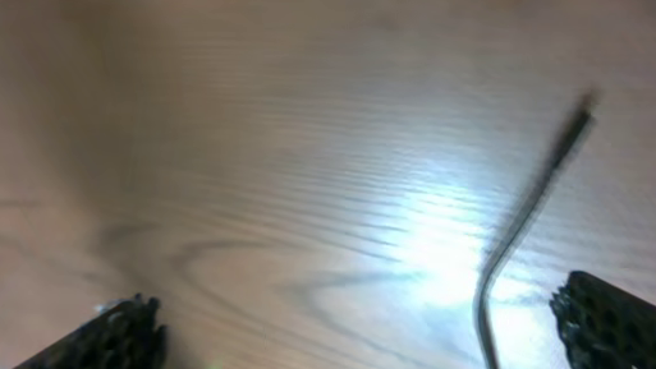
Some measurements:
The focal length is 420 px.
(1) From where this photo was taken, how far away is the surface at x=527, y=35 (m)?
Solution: 0.188 metres
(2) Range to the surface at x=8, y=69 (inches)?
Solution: 13.8 inches
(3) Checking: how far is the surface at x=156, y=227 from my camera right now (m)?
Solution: 0.340 metres
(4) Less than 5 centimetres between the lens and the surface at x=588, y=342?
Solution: no
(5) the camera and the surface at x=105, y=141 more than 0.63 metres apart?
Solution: no
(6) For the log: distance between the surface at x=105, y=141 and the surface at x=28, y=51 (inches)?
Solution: 3.8 inches
